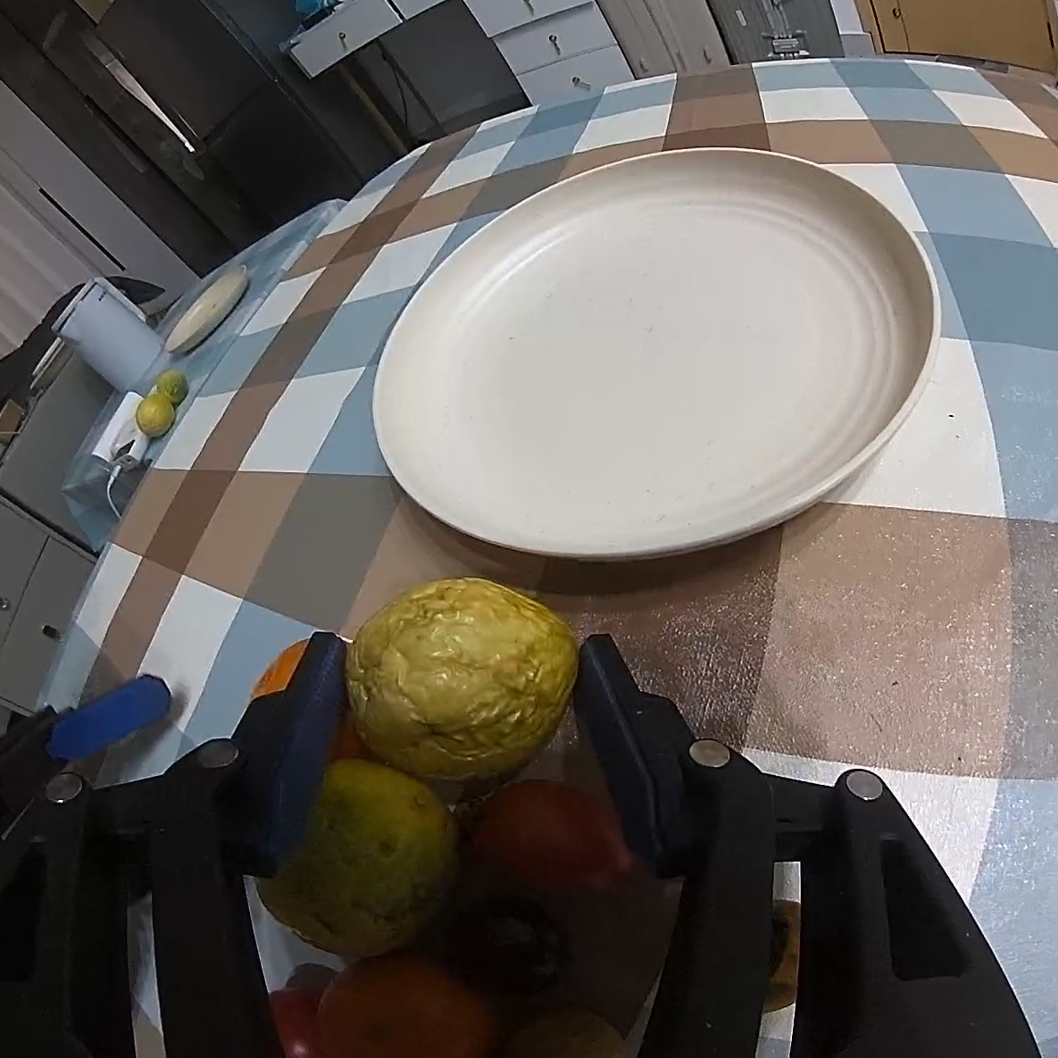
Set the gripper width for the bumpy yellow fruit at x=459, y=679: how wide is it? That'd be about 4.8 cm.
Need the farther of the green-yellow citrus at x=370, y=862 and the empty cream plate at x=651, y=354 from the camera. That's the empty cream plate.
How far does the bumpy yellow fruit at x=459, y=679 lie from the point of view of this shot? 10.2 cm or so.
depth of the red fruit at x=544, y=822 The depth is 9.8 cm.
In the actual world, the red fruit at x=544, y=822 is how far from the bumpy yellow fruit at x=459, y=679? About 3.6 cm.
